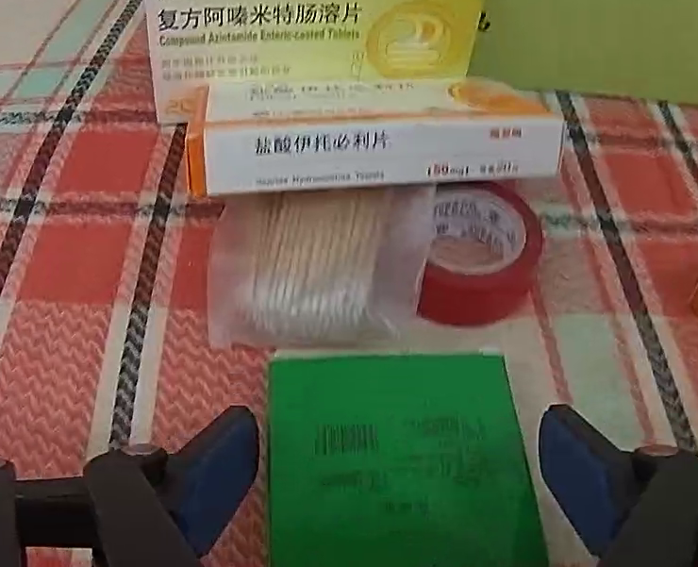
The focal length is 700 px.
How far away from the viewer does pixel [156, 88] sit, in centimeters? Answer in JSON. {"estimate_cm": 24.7}
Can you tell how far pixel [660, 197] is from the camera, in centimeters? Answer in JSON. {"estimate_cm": 25.0}
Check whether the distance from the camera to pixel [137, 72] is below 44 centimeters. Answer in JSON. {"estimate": true}
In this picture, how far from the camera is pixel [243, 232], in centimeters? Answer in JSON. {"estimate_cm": 20.6}
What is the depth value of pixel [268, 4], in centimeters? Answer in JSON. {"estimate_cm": 22.5}
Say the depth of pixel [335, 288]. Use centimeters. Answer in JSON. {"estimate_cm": 19.3}
